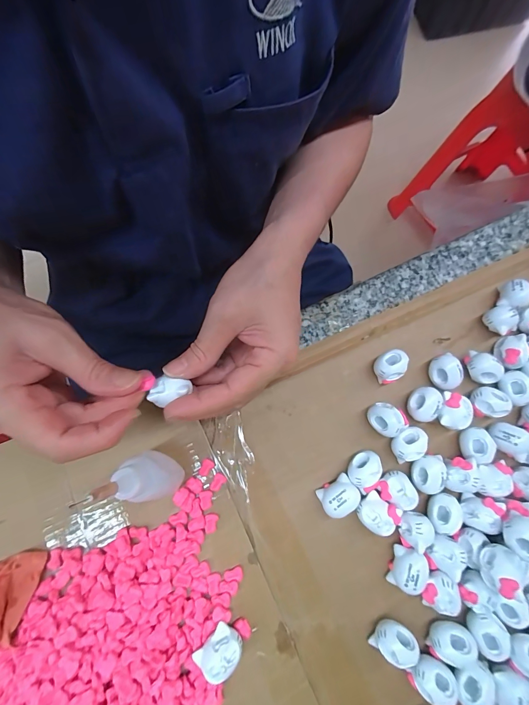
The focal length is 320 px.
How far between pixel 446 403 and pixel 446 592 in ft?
0.39

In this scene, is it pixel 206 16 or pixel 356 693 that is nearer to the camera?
pixel 206 16

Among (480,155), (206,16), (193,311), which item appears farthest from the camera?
(480,155)

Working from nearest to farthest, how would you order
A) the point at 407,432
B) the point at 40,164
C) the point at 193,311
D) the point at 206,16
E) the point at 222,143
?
the point at 206,16 → the point at 40,164 → the point at 222,143 → the point at 407,432 → the point at 193,311

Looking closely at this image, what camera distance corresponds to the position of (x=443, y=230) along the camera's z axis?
0.46m

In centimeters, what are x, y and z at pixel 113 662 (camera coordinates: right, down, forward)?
(-8.8, 18.1, 18.7)

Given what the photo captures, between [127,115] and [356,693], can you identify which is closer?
[127,115]

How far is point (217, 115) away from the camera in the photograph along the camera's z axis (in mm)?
186

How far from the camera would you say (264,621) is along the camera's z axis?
207mm

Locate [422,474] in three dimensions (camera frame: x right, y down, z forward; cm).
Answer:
(11.0, 8.5, 22.3)

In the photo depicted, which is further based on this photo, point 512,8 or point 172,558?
point 512,8

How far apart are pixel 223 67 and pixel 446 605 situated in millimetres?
336

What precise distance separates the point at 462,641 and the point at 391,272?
0.26 metres

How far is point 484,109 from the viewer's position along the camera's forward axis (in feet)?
2.34

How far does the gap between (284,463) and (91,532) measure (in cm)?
14.0

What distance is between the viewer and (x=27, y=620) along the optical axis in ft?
0.65

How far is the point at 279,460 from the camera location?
23.8cm

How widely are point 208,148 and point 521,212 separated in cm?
29.5

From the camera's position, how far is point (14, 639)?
19.4cm

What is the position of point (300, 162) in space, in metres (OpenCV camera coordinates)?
(0.029, -0.150, 0.254)

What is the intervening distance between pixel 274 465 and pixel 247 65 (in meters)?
0.25

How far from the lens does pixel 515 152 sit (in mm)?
981

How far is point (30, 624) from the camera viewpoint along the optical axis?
19.7 cm
